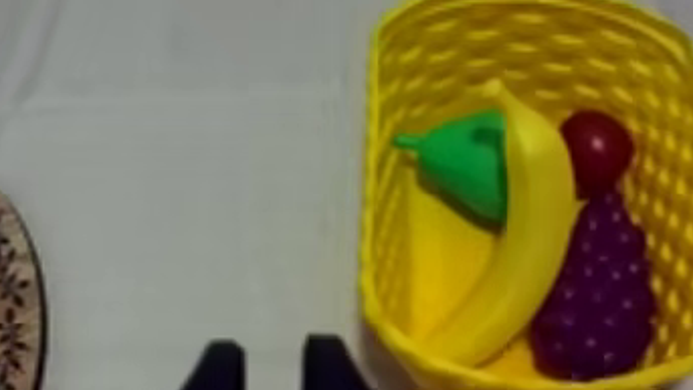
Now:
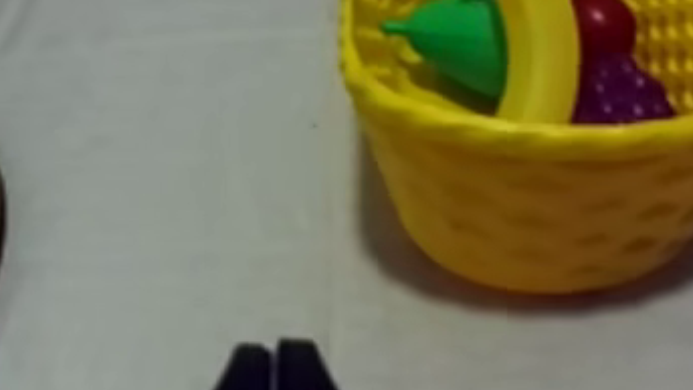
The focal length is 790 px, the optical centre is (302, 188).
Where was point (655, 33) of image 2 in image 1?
[649, 165]
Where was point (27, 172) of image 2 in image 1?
[61, 255]
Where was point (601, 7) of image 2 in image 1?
[601, 133]
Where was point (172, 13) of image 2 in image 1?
[190, 67]
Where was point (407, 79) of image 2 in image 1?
[413, 181]
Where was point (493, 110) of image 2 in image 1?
[490, 225]
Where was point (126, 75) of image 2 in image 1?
[148, 145]
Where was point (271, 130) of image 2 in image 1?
[287, 228]
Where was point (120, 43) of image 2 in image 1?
[140, 101]
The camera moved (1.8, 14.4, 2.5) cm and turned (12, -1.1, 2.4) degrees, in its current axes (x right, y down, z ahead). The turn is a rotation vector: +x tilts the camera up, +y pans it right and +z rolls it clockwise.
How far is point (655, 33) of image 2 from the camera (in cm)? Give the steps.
Match in image 1: (649, 165)
Lens distortion: too large to triangulate
Estimated depth ≈ 37.1 cm
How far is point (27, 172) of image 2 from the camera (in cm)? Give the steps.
Match in image 1: (61, 255)
Lens distortion: too large to triangulate
Estimated depth ≈ 40.0 cm
